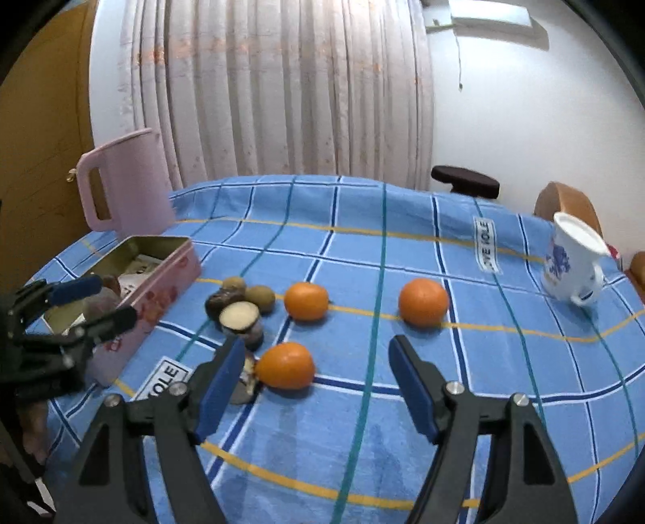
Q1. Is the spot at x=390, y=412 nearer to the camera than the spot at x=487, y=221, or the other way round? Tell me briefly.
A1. The spot at x=390, y=412 is closest.

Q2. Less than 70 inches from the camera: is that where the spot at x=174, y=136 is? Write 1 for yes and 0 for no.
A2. 1

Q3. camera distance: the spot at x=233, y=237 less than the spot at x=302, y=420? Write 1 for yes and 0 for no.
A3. 0

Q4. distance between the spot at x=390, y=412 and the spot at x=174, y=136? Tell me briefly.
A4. Best guess: 45.4 inches.

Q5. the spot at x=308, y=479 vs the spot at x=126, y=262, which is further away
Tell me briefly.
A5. The spot at x=126, y=262 is farther.

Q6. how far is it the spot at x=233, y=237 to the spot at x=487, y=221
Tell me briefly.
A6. Just about 15.3 inches.

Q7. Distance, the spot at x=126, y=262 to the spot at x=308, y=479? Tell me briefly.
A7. Roughly 14.9 inches.

